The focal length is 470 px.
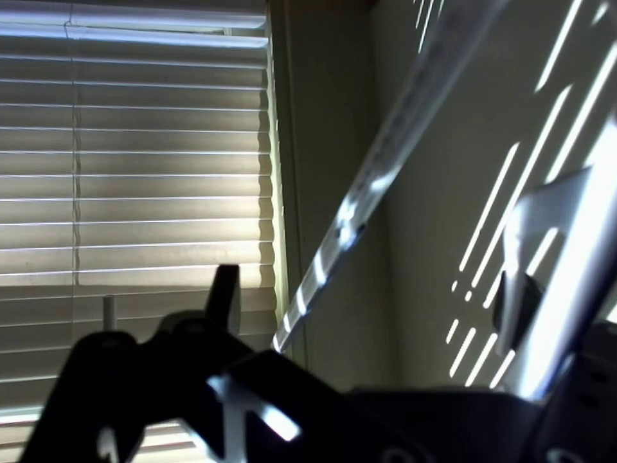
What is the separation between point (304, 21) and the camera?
18.27 inches

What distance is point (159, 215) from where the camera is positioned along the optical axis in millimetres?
423

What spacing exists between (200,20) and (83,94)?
0.448 feet

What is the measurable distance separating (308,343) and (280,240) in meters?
0.098

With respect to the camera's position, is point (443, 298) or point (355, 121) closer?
point (443, 298)

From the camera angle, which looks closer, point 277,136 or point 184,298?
point 184,298

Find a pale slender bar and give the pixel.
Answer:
(375,160)

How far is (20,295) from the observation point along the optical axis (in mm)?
379

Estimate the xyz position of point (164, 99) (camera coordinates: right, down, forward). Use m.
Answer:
(-0.140, -0.127, 0.448)

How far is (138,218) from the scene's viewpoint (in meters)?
0.418

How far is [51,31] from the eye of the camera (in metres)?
0.428

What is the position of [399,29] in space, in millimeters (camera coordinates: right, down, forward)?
(77, -173, 411)

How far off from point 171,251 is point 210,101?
0.505 ft

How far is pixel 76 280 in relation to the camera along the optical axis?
39.3cm

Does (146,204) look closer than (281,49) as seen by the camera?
Yes

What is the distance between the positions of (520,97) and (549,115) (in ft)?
0.082

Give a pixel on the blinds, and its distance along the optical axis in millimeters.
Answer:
(67, 155), 413 millimeters

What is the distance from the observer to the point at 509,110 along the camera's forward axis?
11.39 inches

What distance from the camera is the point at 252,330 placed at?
0.421 meters
